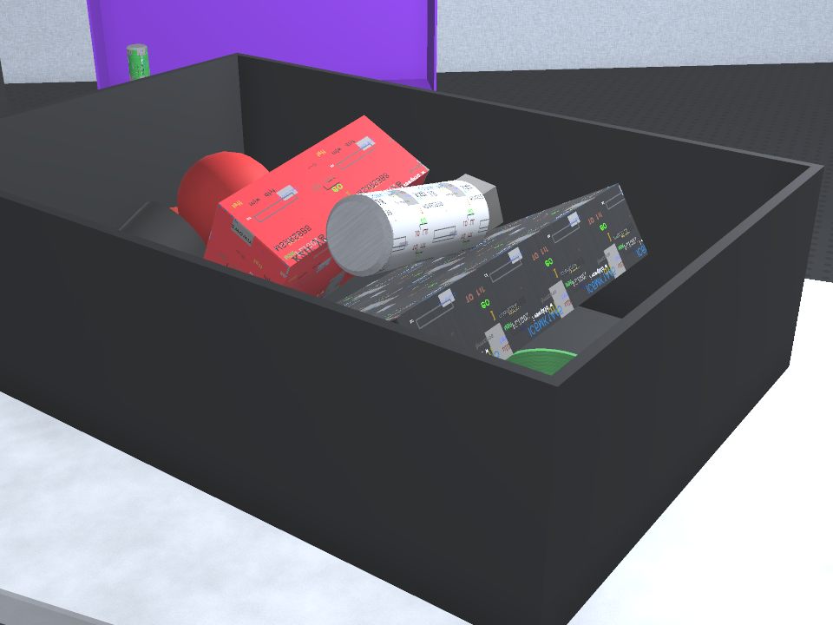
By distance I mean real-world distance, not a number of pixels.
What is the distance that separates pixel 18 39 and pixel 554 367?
384.3 centimetres

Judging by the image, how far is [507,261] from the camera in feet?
2.285

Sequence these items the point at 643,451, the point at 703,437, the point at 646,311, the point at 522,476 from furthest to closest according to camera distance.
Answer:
the point at 703,437 > the point at 643,451 > the point at 646,311 > the point at 522,476

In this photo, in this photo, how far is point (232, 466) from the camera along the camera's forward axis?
70.2cm

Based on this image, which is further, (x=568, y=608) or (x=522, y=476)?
(x=568, y=608)

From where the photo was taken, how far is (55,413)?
0.811 meters

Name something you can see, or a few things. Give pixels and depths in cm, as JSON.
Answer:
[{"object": "can", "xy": [405, 226], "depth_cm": 70.5}]

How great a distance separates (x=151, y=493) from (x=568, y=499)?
0.998 ft

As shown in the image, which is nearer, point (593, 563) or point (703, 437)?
point (593, 563)

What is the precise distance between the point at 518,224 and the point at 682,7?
376.2 centimetres

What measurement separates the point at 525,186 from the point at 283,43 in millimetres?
2196

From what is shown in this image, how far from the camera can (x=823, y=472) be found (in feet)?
2.483

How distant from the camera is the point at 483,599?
0.606 metres

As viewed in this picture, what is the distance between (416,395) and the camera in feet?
1.900

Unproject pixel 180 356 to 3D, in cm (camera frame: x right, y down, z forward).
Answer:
(-14.9, 2.8, 69.2)

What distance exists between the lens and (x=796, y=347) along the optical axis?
920 millimetres

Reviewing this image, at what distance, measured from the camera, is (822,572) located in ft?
2.175

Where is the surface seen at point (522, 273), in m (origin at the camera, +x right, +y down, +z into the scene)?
(0.068, -0.025, 0.705)
